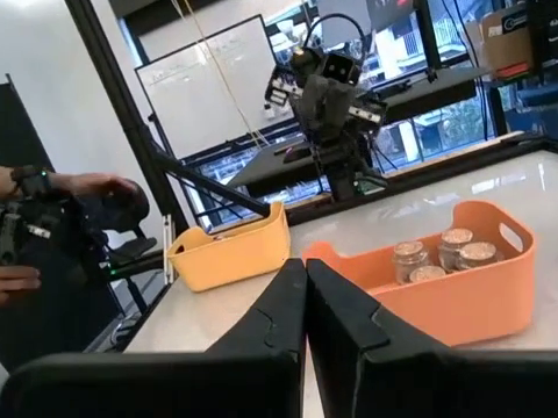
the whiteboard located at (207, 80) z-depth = 3.09 meters
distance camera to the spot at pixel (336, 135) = 0.71 meters
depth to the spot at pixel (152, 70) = 3.06 meters
